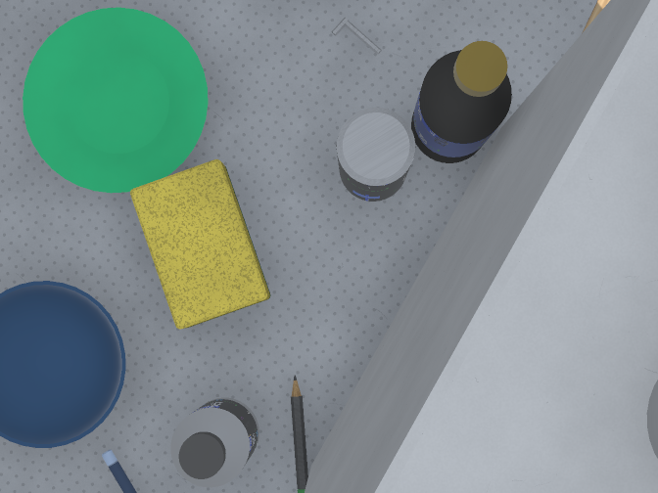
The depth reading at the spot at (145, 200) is 87.0 centimeters.
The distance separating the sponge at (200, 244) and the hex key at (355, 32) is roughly 20.8 centimeters.
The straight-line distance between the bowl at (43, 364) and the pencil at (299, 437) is 20.9 centimeters.
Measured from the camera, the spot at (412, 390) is 41.0 centimeters away.
